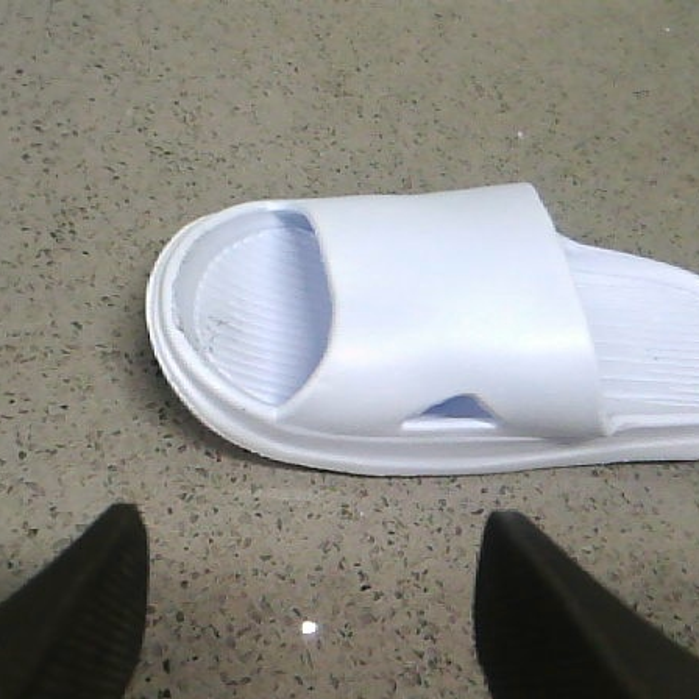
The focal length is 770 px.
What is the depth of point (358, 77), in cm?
35.0
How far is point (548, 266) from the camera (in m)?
0.237
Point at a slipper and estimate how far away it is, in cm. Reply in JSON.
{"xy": [370, 334], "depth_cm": 21.3}
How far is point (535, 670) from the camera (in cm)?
9.2
